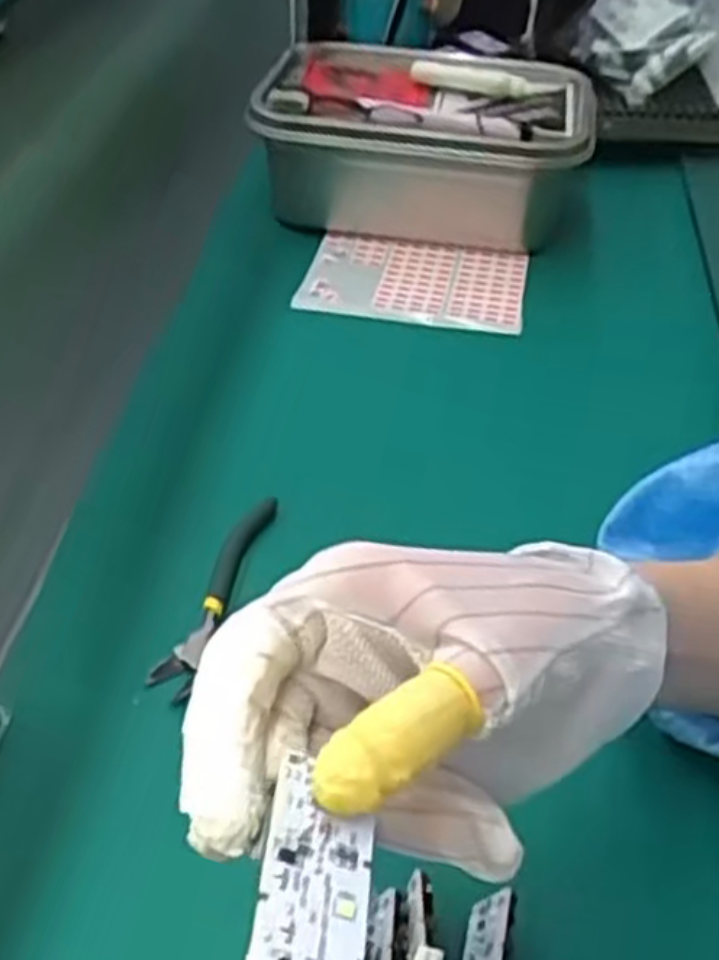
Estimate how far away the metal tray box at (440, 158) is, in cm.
73.9
